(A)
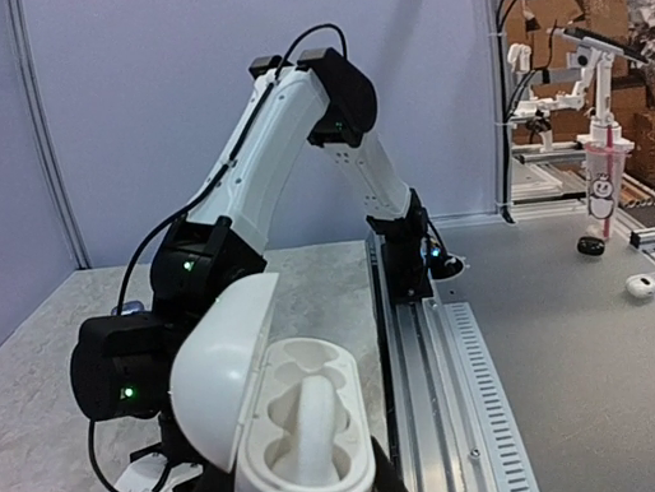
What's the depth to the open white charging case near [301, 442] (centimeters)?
6.6

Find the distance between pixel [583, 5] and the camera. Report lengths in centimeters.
294.8

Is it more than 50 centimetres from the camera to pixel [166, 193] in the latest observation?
Yes.

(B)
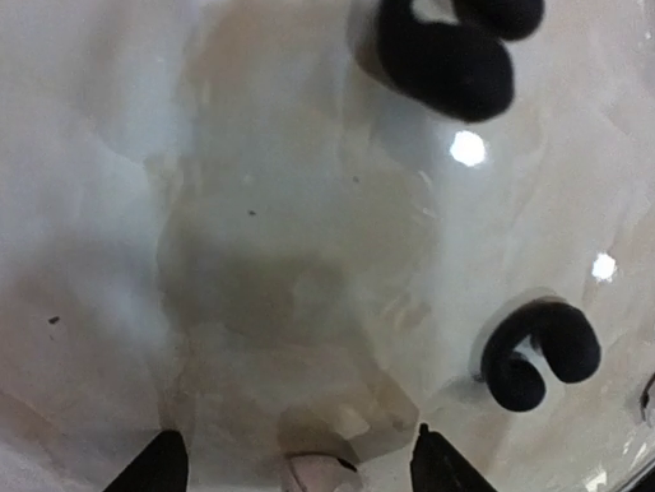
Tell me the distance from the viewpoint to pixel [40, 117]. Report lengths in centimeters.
5.7

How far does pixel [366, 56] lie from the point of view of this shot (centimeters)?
6.1

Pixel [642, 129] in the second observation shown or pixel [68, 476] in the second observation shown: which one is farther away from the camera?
pixel [68, 476] in the second observation shown

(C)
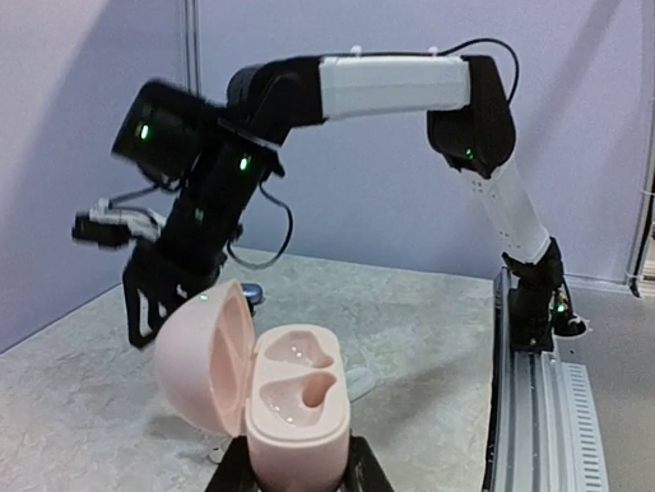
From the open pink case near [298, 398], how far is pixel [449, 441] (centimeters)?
42.5

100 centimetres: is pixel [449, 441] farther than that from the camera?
No.

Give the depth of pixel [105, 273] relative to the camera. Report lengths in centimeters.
79.6

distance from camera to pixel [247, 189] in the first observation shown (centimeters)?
33.8

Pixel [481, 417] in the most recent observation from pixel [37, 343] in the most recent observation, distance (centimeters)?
66.7

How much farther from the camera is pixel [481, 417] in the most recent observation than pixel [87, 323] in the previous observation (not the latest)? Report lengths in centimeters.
39.6

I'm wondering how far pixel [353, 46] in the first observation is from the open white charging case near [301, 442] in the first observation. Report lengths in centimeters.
83.0

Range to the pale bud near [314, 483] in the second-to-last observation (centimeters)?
9.1

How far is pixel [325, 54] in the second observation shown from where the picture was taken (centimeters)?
6.0

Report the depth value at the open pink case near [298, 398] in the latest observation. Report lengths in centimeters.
8.3

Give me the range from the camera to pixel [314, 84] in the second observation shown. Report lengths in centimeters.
6.2

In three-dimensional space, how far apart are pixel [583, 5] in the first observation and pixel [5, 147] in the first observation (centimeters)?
412.9

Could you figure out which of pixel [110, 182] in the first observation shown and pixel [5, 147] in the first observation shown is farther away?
pixel [110, 182] in the first observation shown

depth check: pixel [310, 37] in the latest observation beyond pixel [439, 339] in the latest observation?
Yes.

